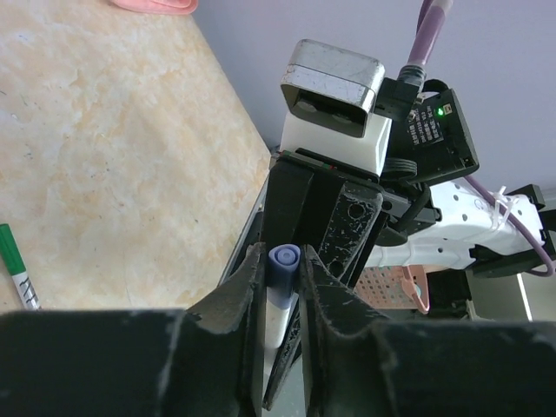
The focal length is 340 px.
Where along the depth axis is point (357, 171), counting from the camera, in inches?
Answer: 7.2 inches
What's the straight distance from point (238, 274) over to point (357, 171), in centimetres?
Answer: 10.4 centimetres
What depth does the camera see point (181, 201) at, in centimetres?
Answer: 45.9 centimetres
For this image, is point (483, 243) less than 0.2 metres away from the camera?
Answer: No
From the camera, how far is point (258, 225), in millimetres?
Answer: 606 millimetres
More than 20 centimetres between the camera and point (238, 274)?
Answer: No
